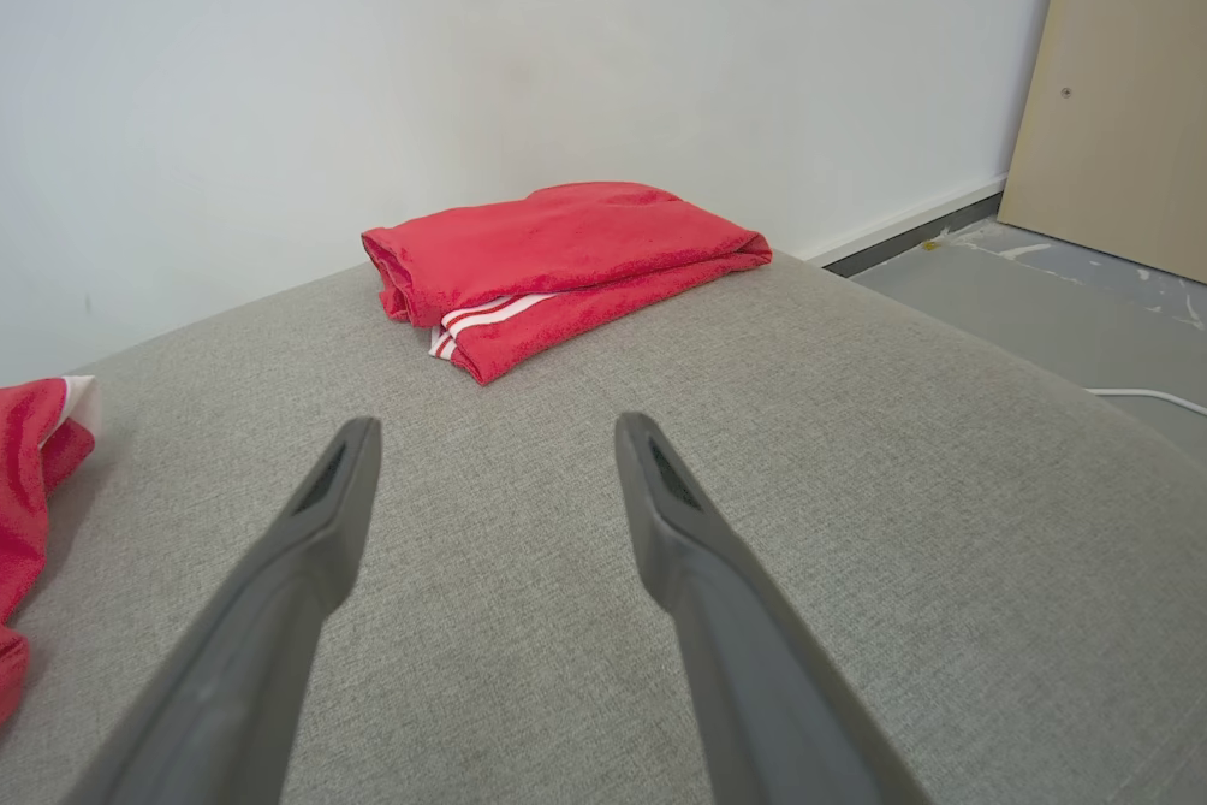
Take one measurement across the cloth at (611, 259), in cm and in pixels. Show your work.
Actual size: about 21.5 cm
Edges: (389, 316), (739, 227)
Size in the image = sqrt((739 - 389)^2 + (316 - 227)^2) = 361 px
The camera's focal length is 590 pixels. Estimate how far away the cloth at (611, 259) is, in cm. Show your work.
Depth = focal length * actual size / size in the image = 590 * 21.5 / 361 = 35.1 cm
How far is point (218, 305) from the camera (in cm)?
59.8
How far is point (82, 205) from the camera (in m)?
0.52
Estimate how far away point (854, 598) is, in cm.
17.9
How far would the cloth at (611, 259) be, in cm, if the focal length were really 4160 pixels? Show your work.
Depth = focal length * actual size / size in the image = 4160 * 21.5 / 361 = 247.8 cm
